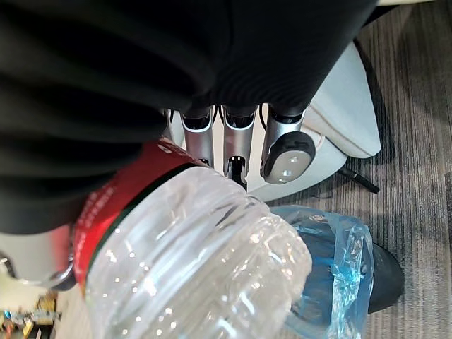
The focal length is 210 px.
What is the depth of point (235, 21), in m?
0.045
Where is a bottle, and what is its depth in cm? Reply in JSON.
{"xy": [182, 257], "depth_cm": 7.2}
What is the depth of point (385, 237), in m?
0.555
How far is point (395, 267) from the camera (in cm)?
48.9
